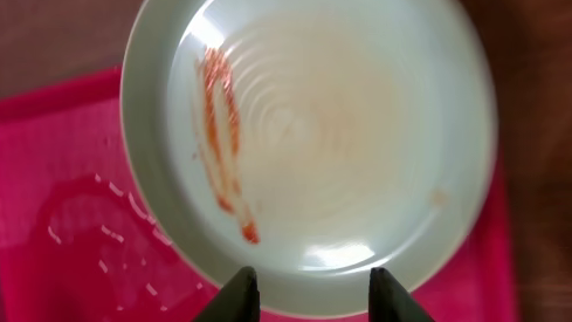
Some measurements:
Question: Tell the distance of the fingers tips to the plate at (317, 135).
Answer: about 11 cm

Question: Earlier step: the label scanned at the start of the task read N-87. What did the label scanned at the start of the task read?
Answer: The label read N-87.

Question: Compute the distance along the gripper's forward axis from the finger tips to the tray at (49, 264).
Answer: about 16 cm

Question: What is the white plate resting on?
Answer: A bright pink tray

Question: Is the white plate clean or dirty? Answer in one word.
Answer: Dirty

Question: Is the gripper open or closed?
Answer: The gripper is open.

